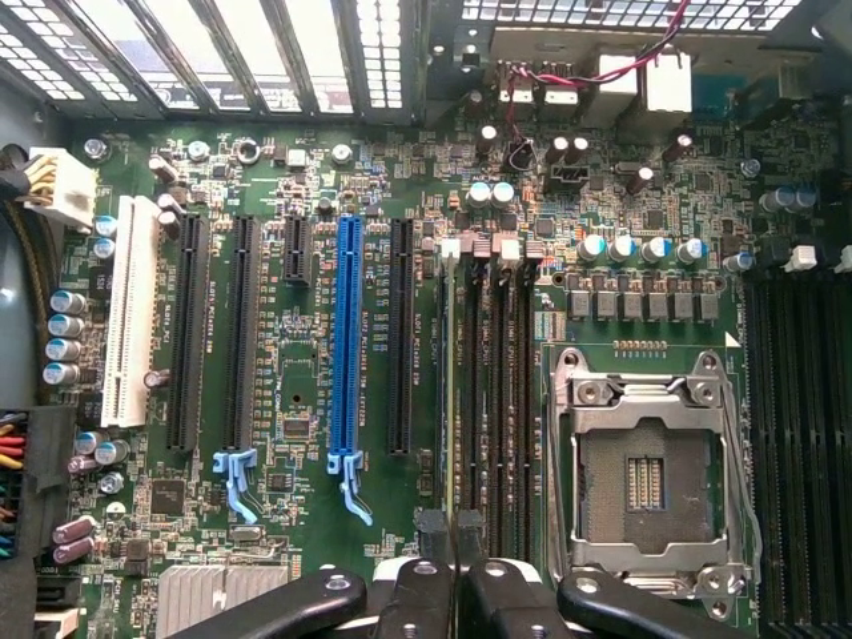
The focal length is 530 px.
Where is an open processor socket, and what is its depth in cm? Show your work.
Location: (644, 479)
Edges: (548, 480), (746, 486)
Size in pixels = √((746 − 548)² + (486 − 480)²) = 198 px
True size ≈ 7.9 cm
Depth = focal length × true size ÷ size in pixels = 530 × 7.9 ÷ 198 = 21.1 cm
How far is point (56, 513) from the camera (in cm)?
19.1
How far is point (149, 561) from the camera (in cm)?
19.7
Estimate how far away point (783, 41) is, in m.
0.192
